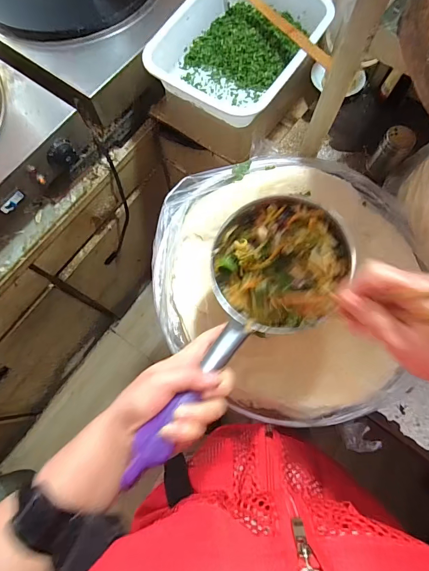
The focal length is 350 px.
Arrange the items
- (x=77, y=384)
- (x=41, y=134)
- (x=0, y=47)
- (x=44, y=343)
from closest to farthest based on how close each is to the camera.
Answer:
(x=41, y=134) → (x=0, y=47) → (x=44, y=343) → (x=77, y=384)

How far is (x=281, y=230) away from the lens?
43.0 cm

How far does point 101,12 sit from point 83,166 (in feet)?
1.03

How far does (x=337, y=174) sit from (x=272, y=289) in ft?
0.87

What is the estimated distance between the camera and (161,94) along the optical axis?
741 mm

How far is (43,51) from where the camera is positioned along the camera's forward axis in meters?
0.66

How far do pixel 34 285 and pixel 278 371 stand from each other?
1.941 feet

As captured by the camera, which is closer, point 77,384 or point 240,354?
point 240,354

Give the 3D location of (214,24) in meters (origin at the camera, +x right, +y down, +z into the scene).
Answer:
(0.001, -0.538, 0.685)

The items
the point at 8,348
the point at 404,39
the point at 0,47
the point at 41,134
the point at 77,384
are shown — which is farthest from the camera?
the point at 77,384

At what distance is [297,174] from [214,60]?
33.4 cm

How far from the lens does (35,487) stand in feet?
0.98

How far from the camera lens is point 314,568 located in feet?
0.69

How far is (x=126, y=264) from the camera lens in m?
1.12

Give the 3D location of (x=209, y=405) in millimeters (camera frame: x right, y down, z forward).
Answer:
(-4, 106, 314)

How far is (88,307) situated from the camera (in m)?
1.10

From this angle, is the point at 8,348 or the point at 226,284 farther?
the point at 8,348

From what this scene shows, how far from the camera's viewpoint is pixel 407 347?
0.848 feet

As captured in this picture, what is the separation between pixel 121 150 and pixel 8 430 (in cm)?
93.3

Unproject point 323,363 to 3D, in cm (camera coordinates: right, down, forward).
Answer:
(15.3, 10.8, 48.9)

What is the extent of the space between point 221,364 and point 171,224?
0.877 feet

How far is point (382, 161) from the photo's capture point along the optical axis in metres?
0.62

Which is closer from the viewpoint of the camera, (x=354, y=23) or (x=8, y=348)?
(x=354, y=23)
